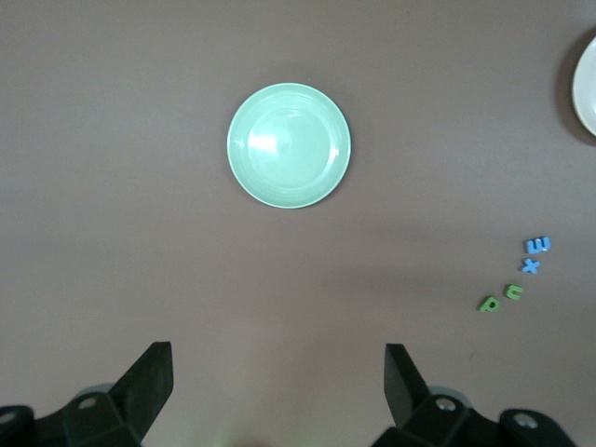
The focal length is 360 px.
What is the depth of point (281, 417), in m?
0.69
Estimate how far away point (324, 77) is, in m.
0.59
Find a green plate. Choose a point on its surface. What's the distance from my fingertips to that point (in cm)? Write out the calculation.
Where the fingertips would meet: at (278, 363), depth ≈ 16.4 cm
Green plate: at (289, 135), depth ≈ 60.3 cm
Ahead = object depth - fingertip depth = 60.3 - 16.4 = 43.9 cm
Right of the fingertips ≈ -0.9 cm
Down from the fingertips ≈ -21.6 cm
Distance = √(ahead² + right² + down²) = √(43.9² + (-0.9)² + (-21.6)²) = 48.9 cm
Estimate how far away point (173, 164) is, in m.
0.62
